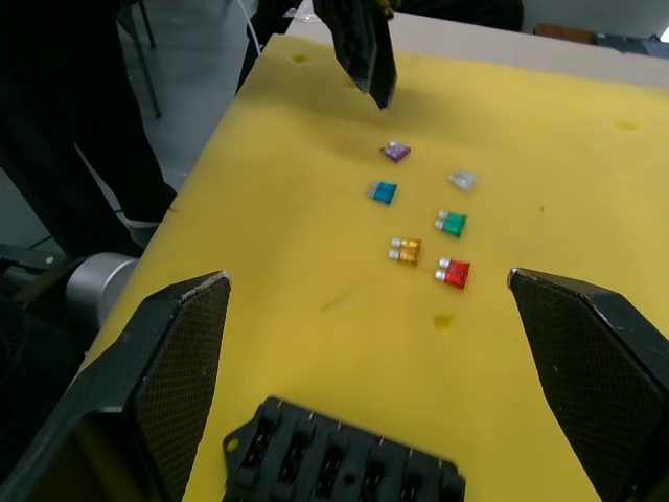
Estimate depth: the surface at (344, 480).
Approximately 0.159 metres.

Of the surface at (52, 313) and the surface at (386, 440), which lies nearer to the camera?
The surface at (386, 440) is in front.

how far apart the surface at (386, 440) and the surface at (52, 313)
It's about 0.291 metres.

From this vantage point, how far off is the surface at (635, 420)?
I'd estimate 0.061 metres.

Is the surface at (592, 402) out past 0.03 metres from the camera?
yes

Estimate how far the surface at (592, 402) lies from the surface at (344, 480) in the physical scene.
Approximately 0.116 metres.

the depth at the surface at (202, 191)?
I'd say 0.298 metres.

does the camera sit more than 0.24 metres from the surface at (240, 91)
yes

